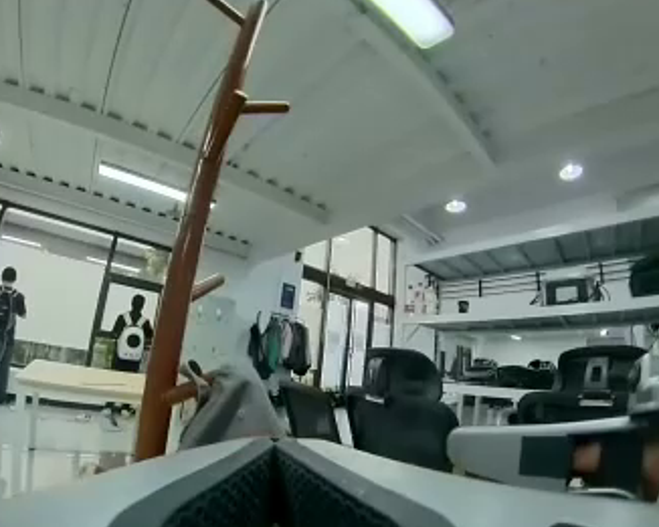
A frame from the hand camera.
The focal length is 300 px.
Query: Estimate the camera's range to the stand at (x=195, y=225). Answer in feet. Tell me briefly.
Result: 1.0 ft.
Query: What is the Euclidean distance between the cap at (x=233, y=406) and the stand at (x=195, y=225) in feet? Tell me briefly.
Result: About 0.7 ft.
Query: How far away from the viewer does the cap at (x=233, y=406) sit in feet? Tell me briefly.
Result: Approximately 0.7 ft.
